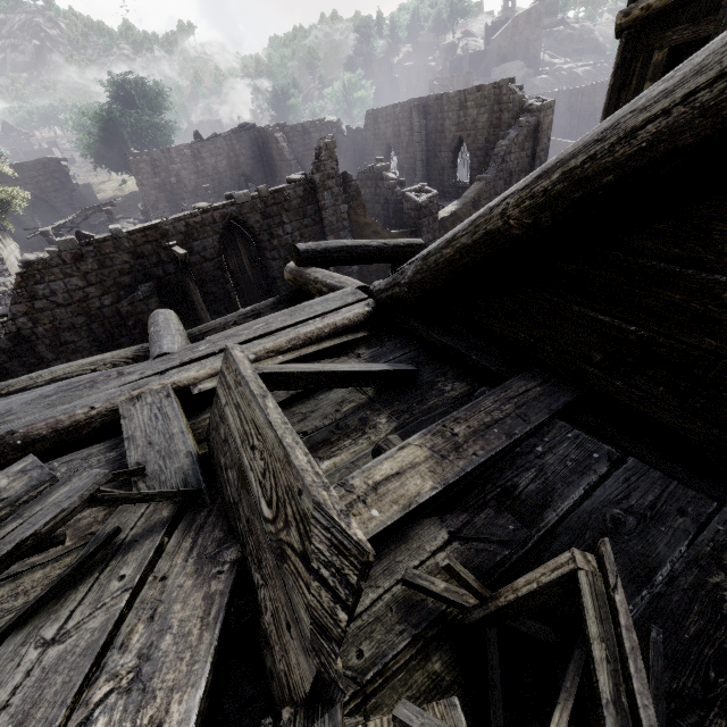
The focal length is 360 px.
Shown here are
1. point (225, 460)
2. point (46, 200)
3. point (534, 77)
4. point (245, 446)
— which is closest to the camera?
point (245, 446)

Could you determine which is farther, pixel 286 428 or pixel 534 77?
pixel 534 77

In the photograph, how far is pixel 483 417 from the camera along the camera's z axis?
221 centimetres

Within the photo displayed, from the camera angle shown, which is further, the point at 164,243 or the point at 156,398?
the point at 164,243

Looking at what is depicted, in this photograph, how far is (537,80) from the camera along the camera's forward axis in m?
75.9

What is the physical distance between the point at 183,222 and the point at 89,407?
41.3 feet

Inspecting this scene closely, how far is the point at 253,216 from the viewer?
47.9ft

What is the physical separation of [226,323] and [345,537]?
17.1 ft

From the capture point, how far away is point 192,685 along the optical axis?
3.57ft

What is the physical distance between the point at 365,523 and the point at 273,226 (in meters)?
15.5

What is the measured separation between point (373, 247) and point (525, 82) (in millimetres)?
96502

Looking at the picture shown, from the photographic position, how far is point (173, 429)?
2.56 m

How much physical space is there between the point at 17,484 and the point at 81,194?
179ft

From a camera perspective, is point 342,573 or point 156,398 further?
point 156,398

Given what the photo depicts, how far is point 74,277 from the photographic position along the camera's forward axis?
39.7 feet

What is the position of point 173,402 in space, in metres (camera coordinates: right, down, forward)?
(-1.46, 0.30, 2.79)

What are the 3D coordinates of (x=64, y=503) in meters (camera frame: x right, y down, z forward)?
(-1.22, 0.57, 1.48)

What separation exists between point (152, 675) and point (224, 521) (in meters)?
0.79

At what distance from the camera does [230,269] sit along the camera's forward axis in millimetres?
15242

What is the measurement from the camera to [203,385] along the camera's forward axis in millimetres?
2996

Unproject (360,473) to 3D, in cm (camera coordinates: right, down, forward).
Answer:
(-2, 59, 196)

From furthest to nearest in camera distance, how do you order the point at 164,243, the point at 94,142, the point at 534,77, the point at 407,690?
the point at 534,77 → the point at 94,142 → the point at 164,243 → the point at 407,690

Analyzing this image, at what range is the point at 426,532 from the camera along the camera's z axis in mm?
1703
